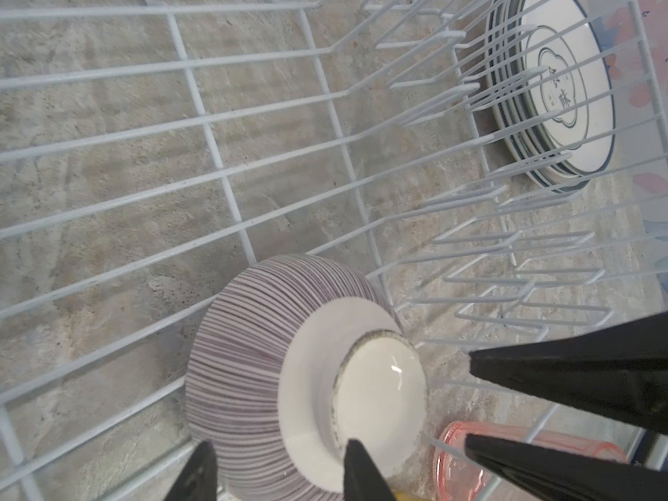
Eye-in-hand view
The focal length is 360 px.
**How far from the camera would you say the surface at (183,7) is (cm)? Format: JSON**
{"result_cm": 19.0}

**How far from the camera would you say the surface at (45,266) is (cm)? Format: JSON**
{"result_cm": 14.0}

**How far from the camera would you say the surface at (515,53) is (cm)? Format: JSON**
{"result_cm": 33.4}

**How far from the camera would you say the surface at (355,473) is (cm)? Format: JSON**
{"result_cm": 8.2}

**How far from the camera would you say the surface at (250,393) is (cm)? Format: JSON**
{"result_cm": 12.9}

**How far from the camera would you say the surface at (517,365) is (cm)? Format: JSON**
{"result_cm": 14.8}

